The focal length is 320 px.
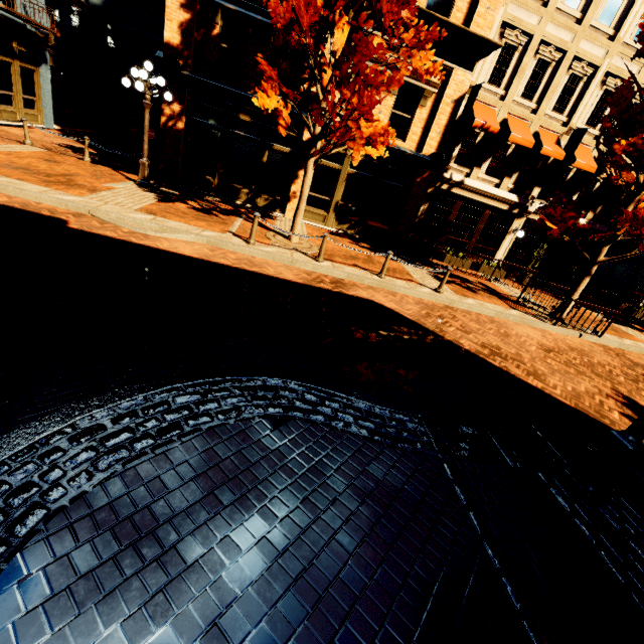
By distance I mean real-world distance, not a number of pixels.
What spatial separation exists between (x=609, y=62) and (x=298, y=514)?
773 inches

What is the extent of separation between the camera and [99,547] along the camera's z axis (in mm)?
2199

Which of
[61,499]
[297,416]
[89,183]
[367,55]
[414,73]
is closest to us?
[61,499]

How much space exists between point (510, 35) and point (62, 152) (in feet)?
60.4

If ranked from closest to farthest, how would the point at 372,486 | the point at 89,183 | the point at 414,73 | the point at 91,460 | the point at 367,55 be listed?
the point at 91,460
the point at 372,486
the point at 367,55
the point at 414,73
the point at 89,183

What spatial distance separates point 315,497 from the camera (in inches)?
114

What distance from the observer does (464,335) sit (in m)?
7.95

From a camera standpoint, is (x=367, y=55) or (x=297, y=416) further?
(x=367, y=55)

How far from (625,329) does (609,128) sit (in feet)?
29.1

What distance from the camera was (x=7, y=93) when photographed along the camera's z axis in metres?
14.6

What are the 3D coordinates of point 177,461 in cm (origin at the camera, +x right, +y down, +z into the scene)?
(-130, 126, 290)

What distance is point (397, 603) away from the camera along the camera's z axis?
91.0 inches

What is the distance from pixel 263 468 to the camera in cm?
308

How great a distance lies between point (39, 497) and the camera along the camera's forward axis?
2.33 meters

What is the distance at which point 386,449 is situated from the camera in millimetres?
3641

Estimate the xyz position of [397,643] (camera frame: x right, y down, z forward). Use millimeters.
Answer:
(499, 2110, 2113)

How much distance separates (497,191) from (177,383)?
16.1m

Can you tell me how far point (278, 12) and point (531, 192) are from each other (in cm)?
1345

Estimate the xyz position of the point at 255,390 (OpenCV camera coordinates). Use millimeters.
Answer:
(-825, 850, 3971)

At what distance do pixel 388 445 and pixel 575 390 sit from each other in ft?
18.7

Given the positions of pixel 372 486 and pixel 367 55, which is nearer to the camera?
pixel 372 486

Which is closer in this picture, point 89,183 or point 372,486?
point 372,486

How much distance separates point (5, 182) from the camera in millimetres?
7684
